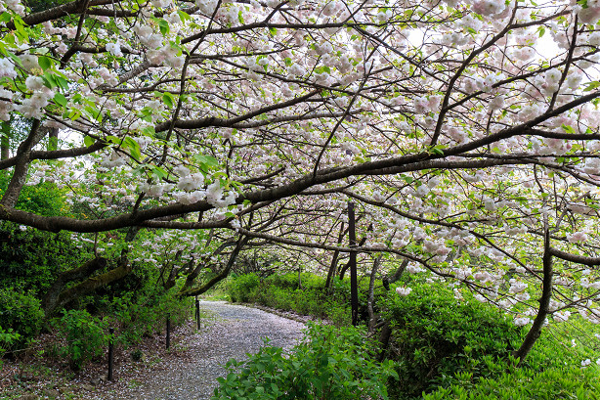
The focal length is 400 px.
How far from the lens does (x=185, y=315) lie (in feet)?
34.6

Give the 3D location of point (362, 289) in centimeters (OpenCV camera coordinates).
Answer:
(153, 223, 980)

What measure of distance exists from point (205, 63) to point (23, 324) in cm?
443

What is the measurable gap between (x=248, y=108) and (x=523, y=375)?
3964 millimetres

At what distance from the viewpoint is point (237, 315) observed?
46.5ft

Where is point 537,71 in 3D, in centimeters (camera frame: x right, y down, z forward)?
(131, -70, 225)

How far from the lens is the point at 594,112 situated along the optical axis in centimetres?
282

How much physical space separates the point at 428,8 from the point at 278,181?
3.86 meters

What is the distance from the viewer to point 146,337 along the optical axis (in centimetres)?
852

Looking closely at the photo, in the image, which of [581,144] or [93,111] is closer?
[93,111]

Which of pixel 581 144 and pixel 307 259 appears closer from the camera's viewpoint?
pixel 581 144

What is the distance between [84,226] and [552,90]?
3.63m

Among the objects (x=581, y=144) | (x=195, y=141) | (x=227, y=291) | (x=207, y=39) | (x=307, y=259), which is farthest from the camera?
(x=227, y=291)

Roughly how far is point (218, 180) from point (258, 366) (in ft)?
3.94

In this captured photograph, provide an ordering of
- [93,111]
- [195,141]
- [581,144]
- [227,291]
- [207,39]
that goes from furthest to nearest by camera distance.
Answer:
[227,291] → [195,141] → [207,39] → [581,144] → [93,111]

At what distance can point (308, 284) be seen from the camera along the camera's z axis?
14.5 meters

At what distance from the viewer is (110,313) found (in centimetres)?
771

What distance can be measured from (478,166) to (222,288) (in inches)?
985

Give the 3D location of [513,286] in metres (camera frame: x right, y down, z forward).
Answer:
(2.15, 0.87, 3.98)

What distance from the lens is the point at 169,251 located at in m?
8.14

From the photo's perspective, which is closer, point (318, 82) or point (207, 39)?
point (318, 82)

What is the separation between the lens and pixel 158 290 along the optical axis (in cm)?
844

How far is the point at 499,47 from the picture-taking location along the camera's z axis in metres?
3.16
